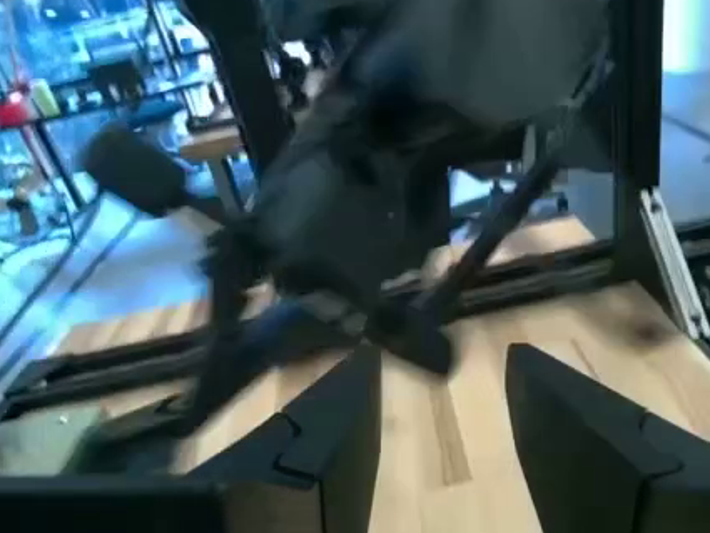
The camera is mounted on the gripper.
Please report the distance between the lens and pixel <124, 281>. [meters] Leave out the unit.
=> 3.058
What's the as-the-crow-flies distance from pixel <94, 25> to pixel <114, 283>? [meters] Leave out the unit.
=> 2.119
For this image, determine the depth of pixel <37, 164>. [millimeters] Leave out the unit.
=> 3953
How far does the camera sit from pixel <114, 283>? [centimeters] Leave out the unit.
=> 306.6
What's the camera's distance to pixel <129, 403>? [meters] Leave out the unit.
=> 0.617
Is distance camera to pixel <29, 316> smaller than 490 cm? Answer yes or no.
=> Yes
